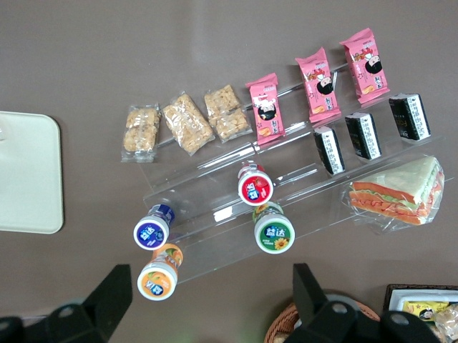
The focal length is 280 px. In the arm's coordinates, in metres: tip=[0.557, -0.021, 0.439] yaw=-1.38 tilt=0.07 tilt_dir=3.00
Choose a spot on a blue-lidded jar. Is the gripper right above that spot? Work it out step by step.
Blue-lidded jar: pixel (152, 231)
Where the gripper would land: (233, 157)
Offset right in the image ≈ -0.130 m
Offset up in the image ≈ -0.097 m
Image right, in the arm's axes = (cos(yaw), sin(yaw)) = (cos(-1.38), sin(-1.38)) = (0.190, -0.982)
Image up, in the arm's axes = (-sin(yaw), cos(yaw)) = (0.982, 0.190)
Move = offset right × image right + offset up × image up = -0.130 × (0.190, -0.982) + (-0.097) × (0.982, 0.190) = (-0.120, 0.109) m
Target = tip + move = (0.557, -0.021) + (-0.120, 0.109) = (0.437, 0.088) m
Distance to move = √((-0.120)² + 0.109²) = 0.162 m
Lined up (within 0.02 m)? 0.162 ≥ 0.02, so no
